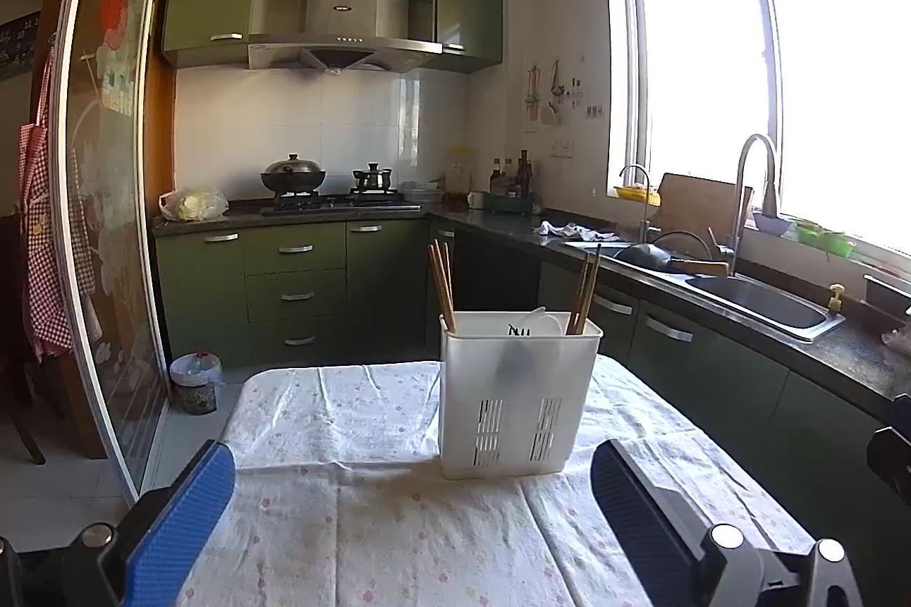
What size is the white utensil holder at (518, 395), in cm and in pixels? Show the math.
Actual size ≈ 16.3 cm
Opposite edges: (519, 475), (521, 312)
Size in pixels = √((521 - 519)² + (475 - 312)²) = 163 px
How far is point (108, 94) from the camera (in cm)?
100.6
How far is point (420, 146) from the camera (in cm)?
244.2
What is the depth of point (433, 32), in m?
1.872
